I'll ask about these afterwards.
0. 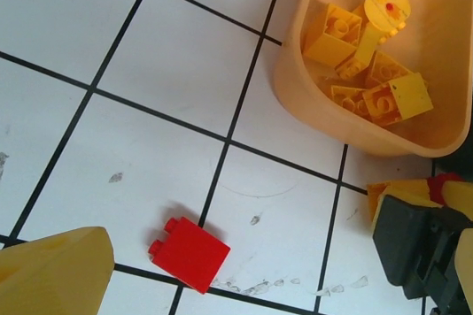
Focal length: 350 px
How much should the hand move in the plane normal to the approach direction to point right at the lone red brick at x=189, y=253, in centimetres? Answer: Move 5.7 centimeters to the left and 9.9 centimeters down.
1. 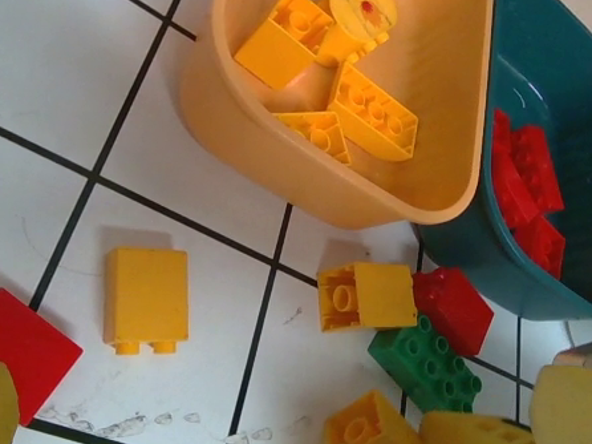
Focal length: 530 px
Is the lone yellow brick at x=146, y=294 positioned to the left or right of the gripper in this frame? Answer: Left!
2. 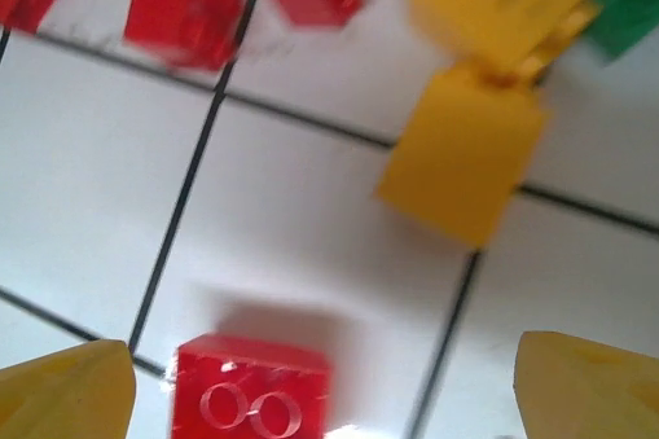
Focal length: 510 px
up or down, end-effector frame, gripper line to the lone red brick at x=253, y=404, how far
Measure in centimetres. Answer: 5.3 centimeters down relative to the gripper axis.
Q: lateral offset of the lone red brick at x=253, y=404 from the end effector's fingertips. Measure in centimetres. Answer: I'd say 1.9 centimeters to the left.
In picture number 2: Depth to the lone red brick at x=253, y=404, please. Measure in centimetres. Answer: Close to 14.8 centimeters.
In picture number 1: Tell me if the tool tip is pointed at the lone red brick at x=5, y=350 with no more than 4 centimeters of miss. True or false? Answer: False
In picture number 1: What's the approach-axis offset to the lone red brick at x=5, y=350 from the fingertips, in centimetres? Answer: Something like 7.0 centimeters.
